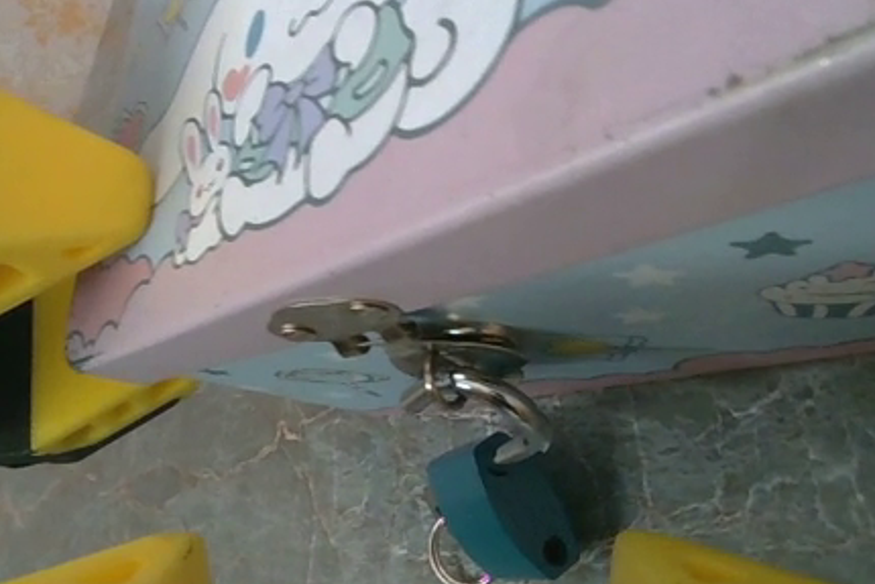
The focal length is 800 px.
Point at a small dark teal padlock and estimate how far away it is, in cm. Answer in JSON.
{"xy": [501, 509], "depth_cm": 12.8}
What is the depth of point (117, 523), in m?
0.315
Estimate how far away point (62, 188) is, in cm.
13.0
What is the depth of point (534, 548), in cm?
12.9
